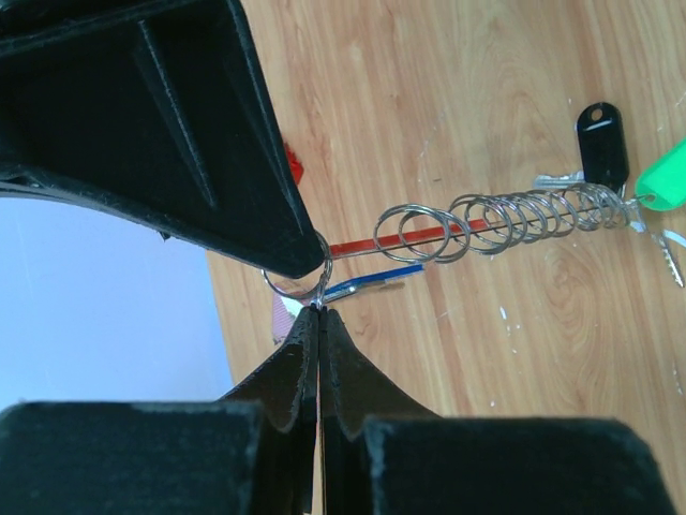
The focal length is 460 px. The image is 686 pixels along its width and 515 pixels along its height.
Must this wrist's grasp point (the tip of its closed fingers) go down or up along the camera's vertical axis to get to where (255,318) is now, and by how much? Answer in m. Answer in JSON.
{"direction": "down", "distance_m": 0.061}

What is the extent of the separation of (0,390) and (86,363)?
0.10 meters

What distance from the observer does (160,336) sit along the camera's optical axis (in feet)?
2.17

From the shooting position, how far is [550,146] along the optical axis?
0.28 m

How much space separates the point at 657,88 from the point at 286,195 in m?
0.21

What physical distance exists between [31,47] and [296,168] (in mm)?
381

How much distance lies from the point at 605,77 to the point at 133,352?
62.3cm

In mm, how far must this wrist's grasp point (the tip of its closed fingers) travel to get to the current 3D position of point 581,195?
178

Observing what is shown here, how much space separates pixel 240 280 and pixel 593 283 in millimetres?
456

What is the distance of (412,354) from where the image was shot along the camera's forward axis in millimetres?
393

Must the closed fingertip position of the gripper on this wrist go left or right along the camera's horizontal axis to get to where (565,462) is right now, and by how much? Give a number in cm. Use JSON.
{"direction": "right", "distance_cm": 2.3}

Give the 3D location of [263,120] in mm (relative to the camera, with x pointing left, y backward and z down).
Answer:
(22, -126, -37)

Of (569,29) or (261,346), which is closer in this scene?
(569,29)

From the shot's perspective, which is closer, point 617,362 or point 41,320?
point 617,362

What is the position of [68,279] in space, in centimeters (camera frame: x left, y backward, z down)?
(36.6, -59.8, 2.9)

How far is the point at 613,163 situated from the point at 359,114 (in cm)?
21.2

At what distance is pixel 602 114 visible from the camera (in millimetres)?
249

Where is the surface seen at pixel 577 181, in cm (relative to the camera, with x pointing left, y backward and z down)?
(-13.2, -26.6, -4.3)

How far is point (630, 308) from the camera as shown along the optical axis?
0.846ft

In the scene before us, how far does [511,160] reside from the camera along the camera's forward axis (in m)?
0.30

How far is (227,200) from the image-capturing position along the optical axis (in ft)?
0.41

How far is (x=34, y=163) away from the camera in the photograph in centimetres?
9.7

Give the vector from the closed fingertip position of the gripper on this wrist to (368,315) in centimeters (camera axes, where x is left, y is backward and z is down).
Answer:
(-3.0, -28.2, 3.5)

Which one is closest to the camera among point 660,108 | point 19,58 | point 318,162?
point 19,58

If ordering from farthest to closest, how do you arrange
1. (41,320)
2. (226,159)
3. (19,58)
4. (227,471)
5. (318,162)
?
(41,320), (318,162), (226,159), (19,58), (227,471)

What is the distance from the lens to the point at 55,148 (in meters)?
0.10

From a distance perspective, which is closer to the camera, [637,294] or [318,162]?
[637,294]
